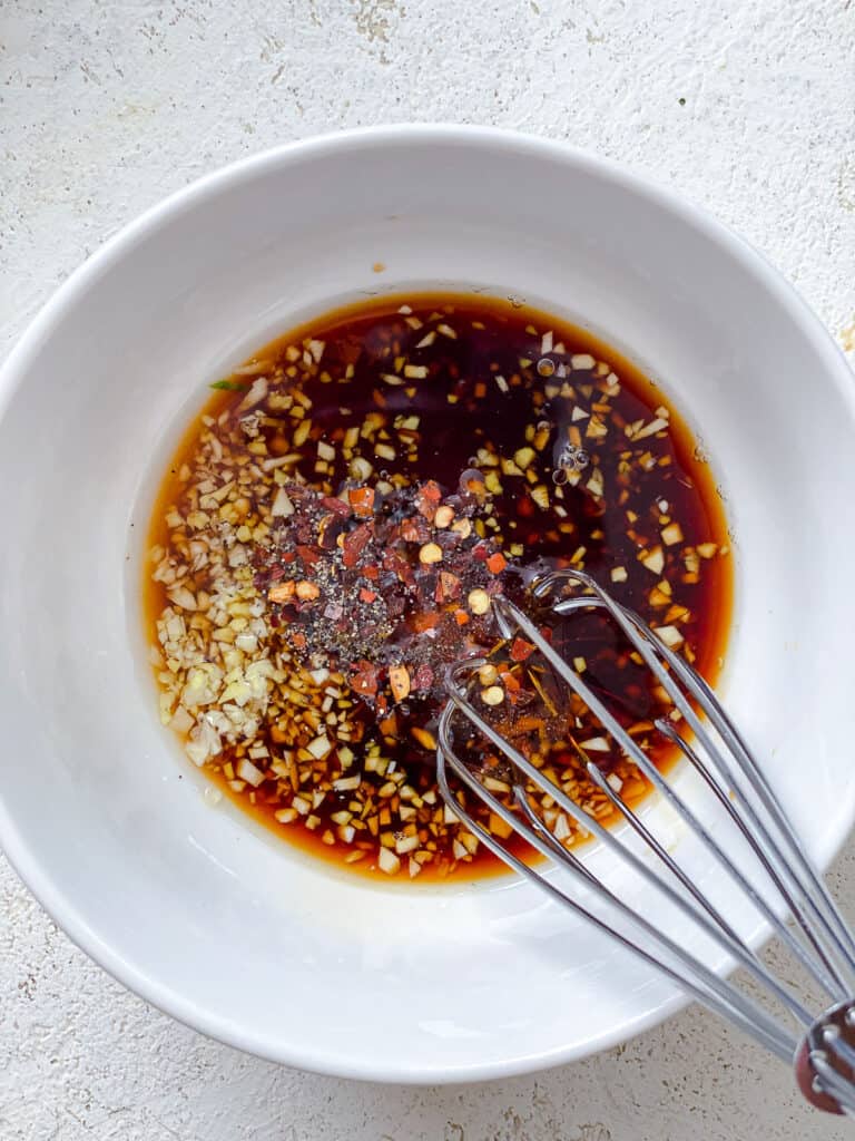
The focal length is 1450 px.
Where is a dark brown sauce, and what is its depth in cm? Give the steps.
Position in the image: (528, 532)
Edge pixels: (432, 294), (601, 815)
Apparent span = sqrt((601 - 432)**2 + (815 - 294)**2) = 548 px
Physical span ~ 9.6 cm
Depth = focal length * physical span / apparent span = 1450 * 9.6 / 548 = 25.4 cm
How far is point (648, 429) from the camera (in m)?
0.254
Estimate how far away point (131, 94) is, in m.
0.245
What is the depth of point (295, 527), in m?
0.252
